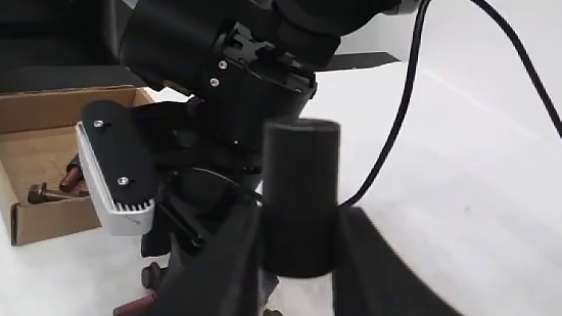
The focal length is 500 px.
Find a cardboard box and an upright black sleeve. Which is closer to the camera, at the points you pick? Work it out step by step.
Cardboard box: pixel (5, 114), depth ~ 47.1 cm
Upright black sleeve: pixel (301, 180), depth ~ 11.2 cm
Depths: 11.2 < 47.1
Closer to the camera: upright black sleeve
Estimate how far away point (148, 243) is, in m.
0.350
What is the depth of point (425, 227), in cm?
53.0
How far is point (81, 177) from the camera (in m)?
0.445
